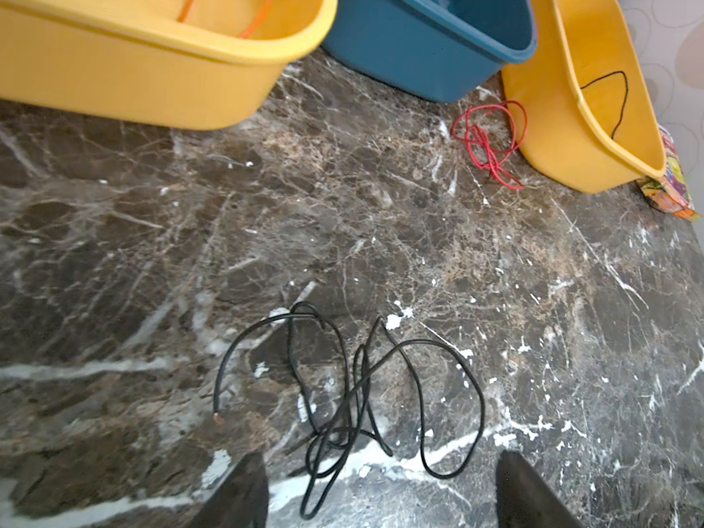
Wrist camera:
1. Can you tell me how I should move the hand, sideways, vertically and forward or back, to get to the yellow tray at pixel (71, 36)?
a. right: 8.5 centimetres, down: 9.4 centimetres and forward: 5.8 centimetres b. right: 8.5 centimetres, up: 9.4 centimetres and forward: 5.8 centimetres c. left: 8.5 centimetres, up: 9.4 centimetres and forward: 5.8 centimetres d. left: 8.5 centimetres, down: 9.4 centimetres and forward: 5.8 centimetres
c
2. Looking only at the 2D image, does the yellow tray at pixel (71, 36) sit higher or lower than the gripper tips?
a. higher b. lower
a
